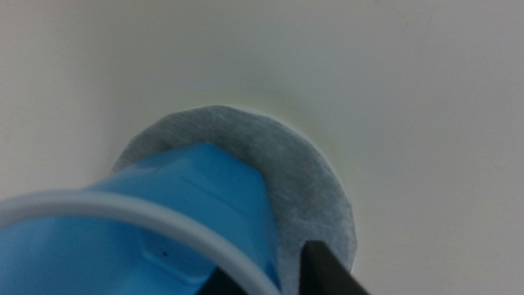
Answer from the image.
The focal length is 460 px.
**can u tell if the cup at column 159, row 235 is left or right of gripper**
left

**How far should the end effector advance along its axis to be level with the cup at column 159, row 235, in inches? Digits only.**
1.6

